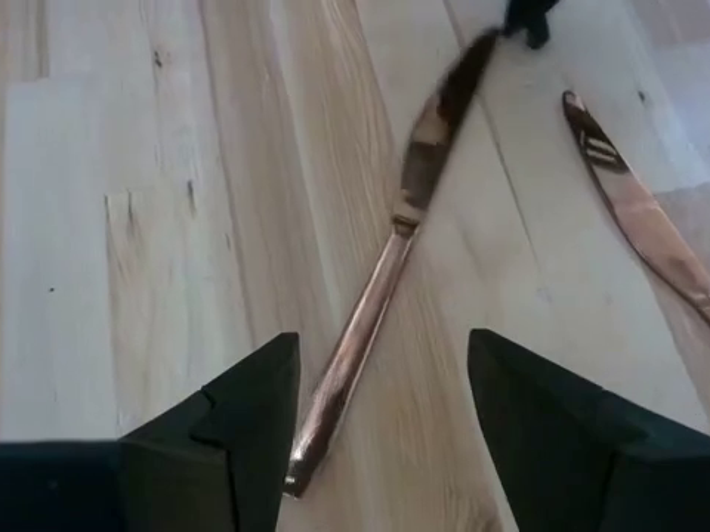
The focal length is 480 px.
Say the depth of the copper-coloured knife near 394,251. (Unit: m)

Roughly 0.202 m.

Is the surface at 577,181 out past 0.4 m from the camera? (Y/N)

N

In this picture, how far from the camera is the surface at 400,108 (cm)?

22.4 cm.

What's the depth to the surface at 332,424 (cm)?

Around 17.9 cm.

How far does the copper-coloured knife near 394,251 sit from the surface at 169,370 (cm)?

Somewhere around 10.2 cm.

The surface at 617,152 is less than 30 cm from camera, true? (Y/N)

Y

